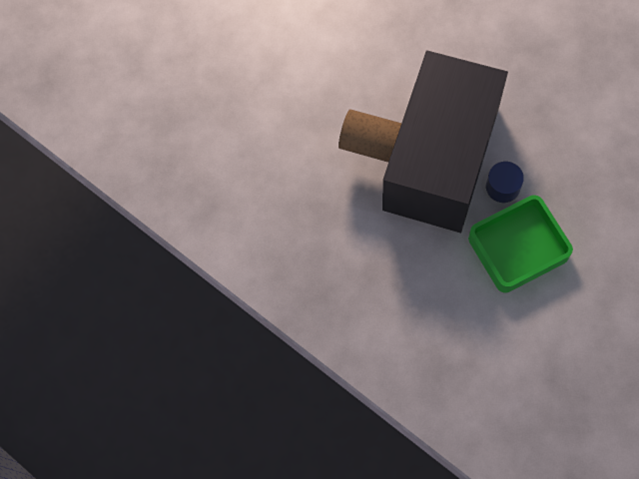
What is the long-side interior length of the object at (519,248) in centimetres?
around 6.4 cm

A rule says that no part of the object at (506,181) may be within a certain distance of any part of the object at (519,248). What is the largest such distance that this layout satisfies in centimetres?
around 0.9 cm

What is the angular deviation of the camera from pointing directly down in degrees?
around 20 deg

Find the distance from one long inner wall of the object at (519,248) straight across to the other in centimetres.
around 5.6 cm

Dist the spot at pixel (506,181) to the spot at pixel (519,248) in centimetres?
around 6.0 cm

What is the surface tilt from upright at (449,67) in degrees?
around 90 deg

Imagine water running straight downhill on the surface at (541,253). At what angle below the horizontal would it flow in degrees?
around 0 deg

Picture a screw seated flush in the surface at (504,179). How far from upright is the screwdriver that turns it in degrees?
around 0 deg

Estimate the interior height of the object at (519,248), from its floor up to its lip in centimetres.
around 1.5 cm

